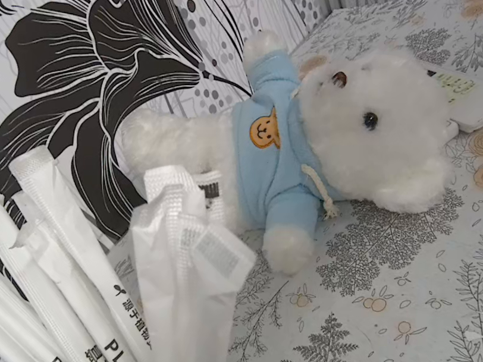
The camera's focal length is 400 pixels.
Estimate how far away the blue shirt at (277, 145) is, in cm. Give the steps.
True size ≈ 15.9 cm
Opposite edges: (270, 53), (283, 224)
Apparent size = sqrt((283 - 270)^2 + (224 - 53)^2) = 171 px
Distance = focal length * true size / apparent size = 400 * 15.9 / 171 = 37.2 cm
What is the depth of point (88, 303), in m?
0.15
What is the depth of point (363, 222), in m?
0.36
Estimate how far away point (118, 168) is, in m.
0.55
